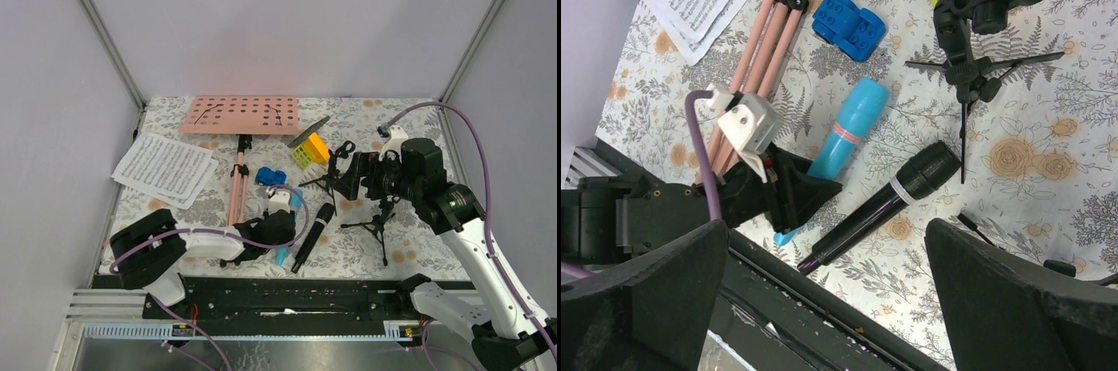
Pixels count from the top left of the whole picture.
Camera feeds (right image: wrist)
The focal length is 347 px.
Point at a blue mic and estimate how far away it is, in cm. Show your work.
Position in the image: (849, 127)
Opposite edges: (834, 124), (860, 140)
Apparent span = √((860 - 834)² + (140 - 124)²) = 31 px
Real span ≈ 3.5 cm
Distance from the camera = focal length · real span / apparent span = 347 · 3.5 / 31 = 39.2 cm
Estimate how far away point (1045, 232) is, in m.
0.34
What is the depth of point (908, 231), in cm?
40.4
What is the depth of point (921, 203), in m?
0.40
